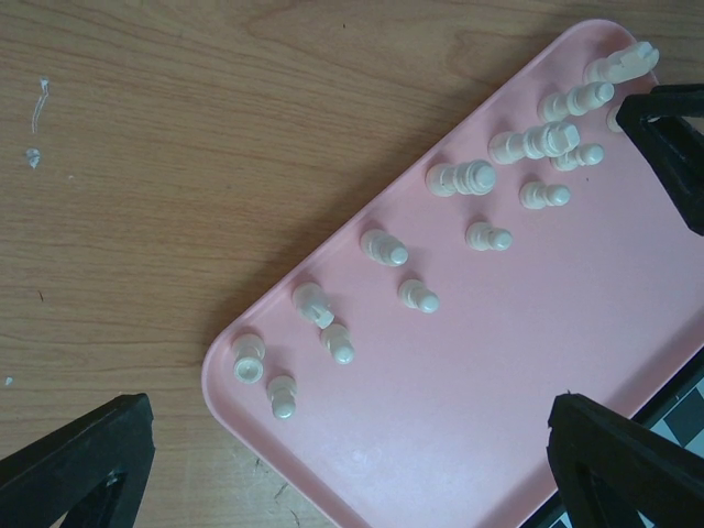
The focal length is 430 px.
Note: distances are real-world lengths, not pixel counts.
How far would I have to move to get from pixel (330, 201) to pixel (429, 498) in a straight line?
approximately 19.3 cm
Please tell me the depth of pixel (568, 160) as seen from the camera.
approximately 24.1 cm
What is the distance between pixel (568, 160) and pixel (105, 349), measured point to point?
approximately 26.7 cm
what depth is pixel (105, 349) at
approximately 21.2 cm
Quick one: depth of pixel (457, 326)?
approximately 25.3 cm
